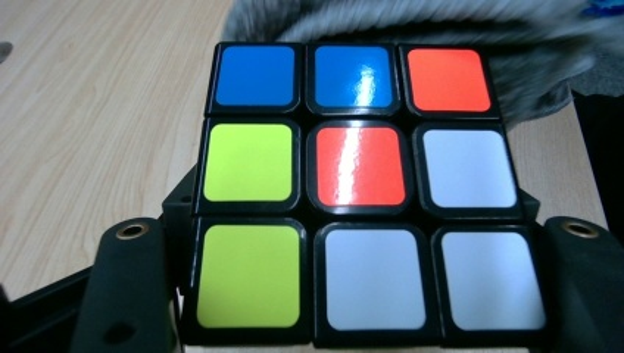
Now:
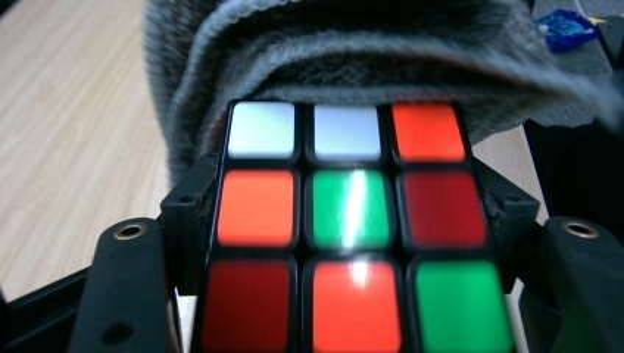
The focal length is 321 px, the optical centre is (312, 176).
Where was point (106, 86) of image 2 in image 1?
[125, 43]
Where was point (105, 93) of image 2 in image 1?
[124, 51]
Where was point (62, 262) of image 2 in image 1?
[86, 216]
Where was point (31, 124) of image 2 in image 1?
[51, 81]
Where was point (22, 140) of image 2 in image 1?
[43, 97]
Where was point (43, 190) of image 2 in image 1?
[65, 146]
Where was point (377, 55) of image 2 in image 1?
moved
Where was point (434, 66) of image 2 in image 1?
moved
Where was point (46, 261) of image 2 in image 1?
[70, 214]
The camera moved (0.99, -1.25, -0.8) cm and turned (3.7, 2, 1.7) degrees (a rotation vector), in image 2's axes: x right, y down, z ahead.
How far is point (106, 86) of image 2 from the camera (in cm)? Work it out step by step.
Same point in image 1: (125, 43)
Lens distortion: small
With the camera's turn undone = (125, 43) rotated by (-3.7, -2, -1.7) degrees = (111, 70)
Disparity in y = 70 − 86 = -16 px
Pixels from centre = 70 − 176 = -106 px
Depth = (focal length × move down − pixels from centre × move ahead) / disparity = (321 × (-1.25) − (-106) × (-0.8)) / (-16) = (-401.25 − 84.8) / (-16) = -486.05 / (-16) = 30.4 cm
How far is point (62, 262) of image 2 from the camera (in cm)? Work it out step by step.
Same point in image 1: (86, 216)
Lens distortion: small
With the camera's turn undone = (86, 216) rotated by (-3.7, -2, -1.7) degrees = (68, 246)
Disparity in y = 246 − 262 = -16 px
Pixels from centre = 246 − 176 = 70 px
Depth = (focal length × move down − pixels from centre × move ahead) / disparity = (321 × (-1.25) − 70 × (-0.8)) / (-16) = (-401.25 − (-56)) / (-16) = -345.25 / (-16) = 21.6 cm
